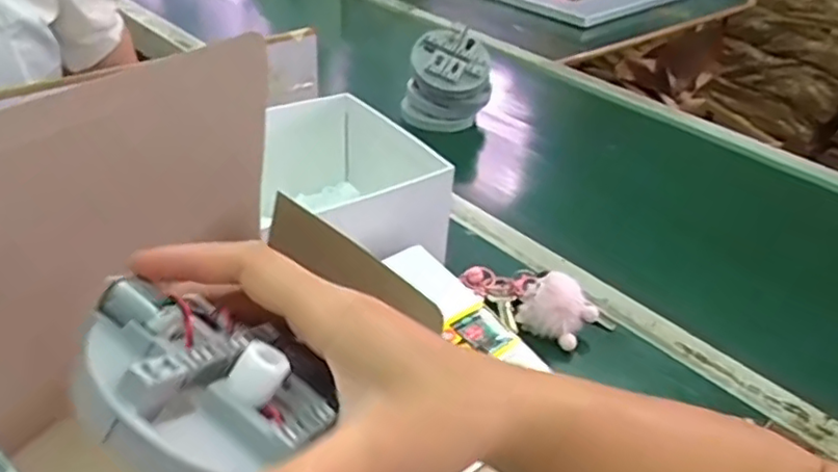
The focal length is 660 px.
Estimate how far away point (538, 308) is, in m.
0.558
